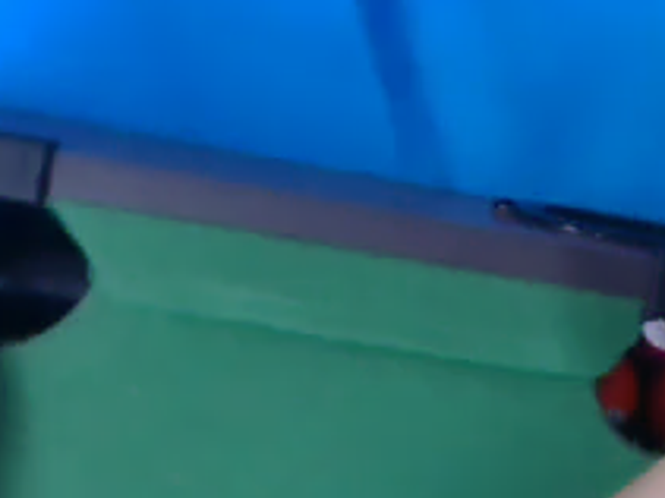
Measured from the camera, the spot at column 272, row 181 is 0.305 m away.
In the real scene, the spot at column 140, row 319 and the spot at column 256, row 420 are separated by 0.033 m, point to point.
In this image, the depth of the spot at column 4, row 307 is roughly 0.327 m.
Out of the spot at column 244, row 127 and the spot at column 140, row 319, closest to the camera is the spot at column 140, row 319.
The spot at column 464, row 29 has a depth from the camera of 0.351 m.
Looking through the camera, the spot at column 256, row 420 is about 0.311 m away.
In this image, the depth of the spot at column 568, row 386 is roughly 0.308 m.
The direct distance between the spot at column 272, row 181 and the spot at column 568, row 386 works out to 0.078 m.
